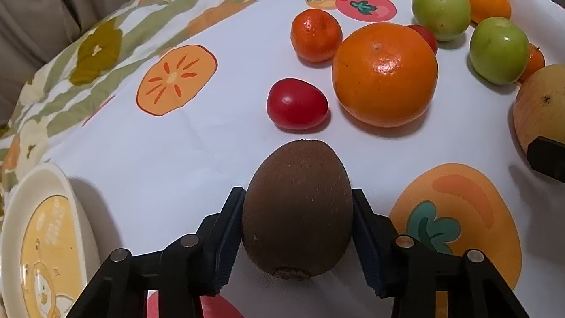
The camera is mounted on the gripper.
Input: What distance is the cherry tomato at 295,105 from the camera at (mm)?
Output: 137 millimeters
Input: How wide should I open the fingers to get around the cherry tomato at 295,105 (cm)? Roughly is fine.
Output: 4 centimeters
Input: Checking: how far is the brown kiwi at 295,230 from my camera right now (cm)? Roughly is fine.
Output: 8 centimeters
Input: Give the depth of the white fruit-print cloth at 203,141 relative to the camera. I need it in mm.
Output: 155 millimeters
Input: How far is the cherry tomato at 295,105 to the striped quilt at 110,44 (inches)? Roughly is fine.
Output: 29 inches
